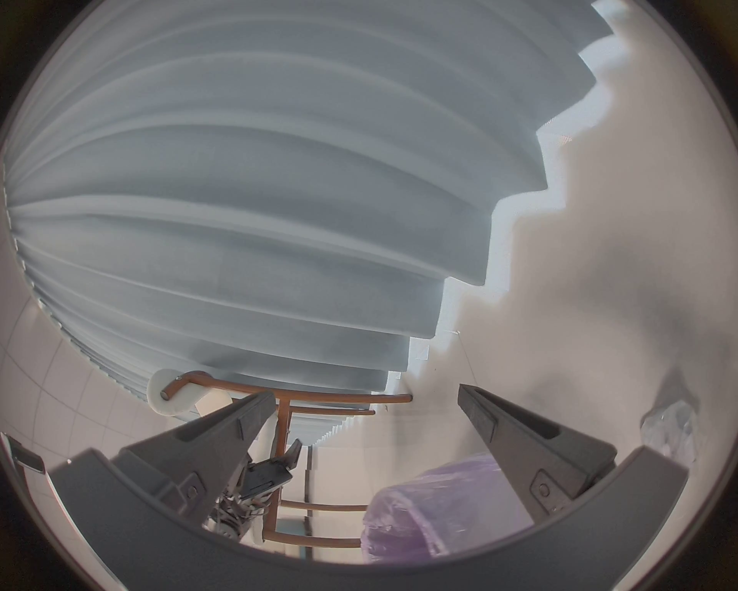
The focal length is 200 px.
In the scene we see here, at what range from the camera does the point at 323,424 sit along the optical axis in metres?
1.332

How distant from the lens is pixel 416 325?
0.472 m

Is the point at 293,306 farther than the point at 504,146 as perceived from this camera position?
Yes

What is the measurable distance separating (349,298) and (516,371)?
353 mm

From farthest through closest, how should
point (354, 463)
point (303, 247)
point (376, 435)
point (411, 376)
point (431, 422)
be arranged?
point (354, 463)
point (376, 435)
point (411, 376)
point (431, 422)
point (303, 247)

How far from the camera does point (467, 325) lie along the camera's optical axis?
42.9 centimetres

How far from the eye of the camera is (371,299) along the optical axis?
0.439m

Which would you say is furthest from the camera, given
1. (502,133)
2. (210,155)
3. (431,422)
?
(431,422)

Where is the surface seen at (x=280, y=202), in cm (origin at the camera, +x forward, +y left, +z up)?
(25.6, 12.6, 13.3)

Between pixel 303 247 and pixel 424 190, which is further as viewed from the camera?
pixel 303 247

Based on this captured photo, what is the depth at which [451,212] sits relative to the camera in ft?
1.097

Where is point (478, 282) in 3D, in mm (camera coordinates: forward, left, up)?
(365, -219, 26)

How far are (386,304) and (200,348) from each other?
0.653 meters

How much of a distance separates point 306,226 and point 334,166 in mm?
106

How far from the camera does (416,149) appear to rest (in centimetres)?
26.3

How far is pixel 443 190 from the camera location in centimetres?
32.8

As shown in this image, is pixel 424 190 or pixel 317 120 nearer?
pixel 317 120

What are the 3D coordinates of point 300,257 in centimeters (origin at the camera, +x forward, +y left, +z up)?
(39.3, 14.0, 7.8)

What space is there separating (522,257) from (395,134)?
0.979ft

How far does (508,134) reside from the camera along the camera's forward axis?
7.72 inches

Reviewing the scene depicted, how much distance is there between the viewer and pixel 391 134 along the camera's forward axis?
242 mm

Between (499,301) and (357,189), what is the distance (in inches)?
12.76

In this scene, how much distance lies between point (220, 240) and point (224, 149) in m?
0.182
